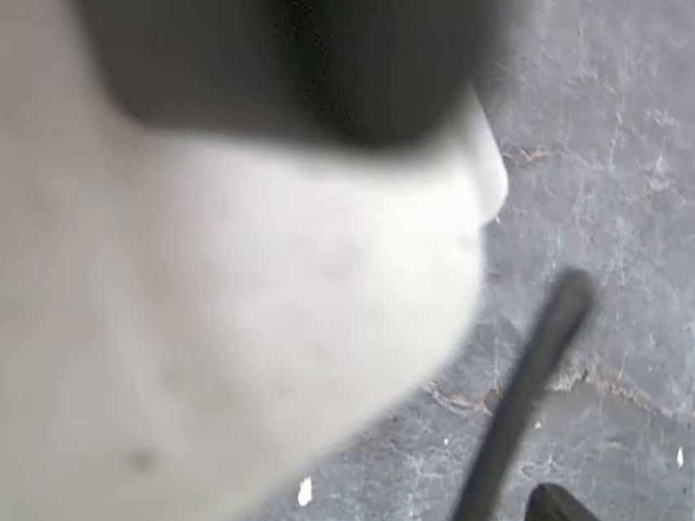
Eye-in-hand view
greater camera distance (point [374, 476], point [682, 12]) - Point [682, 12].
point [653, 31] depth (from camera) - 17.4 cm.
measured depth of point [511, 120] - 14.9 cm.
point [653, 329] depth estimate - 17.9 cm.
